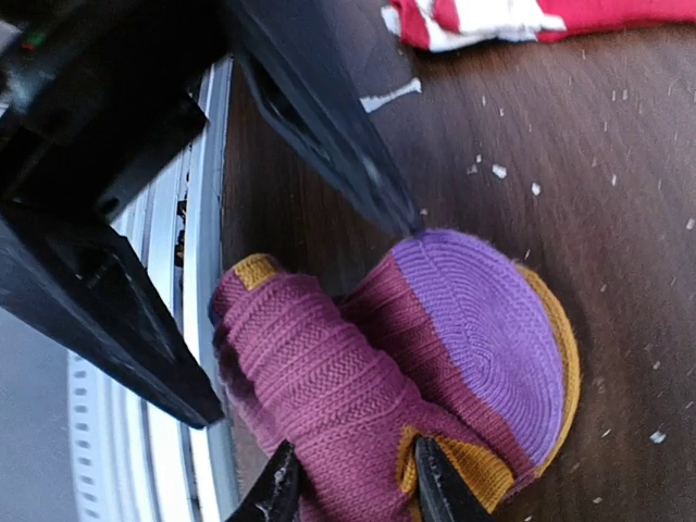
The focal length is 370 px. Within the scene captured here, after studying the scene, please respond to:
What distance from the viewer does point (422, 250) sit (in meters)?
0.10

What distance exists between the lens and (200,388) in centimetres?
8.4

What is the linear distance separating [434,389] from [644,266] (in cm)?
8.4

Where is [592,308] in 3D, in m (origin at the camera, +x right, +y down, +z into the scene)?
(0.078, 0.016, 0.103)

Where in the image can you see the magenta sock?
(327, 370)

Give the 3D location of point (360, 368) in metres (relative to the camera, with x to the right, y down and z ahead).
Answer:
(0.002, 0.025, 0.082)

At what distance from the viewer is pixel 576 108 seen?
0.12 m

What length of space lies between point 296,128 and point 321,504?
98 mm

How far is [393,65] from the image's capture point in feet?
0.54

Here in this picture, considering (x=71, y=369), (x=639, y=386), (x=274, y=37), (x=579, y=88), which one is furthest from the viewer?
(x=71, y=369)

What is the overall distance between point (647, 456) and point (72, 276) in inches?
6.68

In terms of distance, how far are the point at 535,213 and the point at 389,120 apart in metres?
0.07

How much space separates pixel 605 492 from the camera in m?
0.08

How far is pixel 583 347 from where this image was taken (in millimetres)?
101

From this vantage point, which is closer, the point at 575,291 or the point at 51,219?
the point at 51,219

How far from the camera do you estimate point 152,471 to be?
0.470 feet

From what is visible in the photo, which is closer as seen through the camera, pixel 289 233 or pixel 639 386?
pixel 639 386

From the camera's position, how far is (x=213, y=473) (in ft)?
0.44
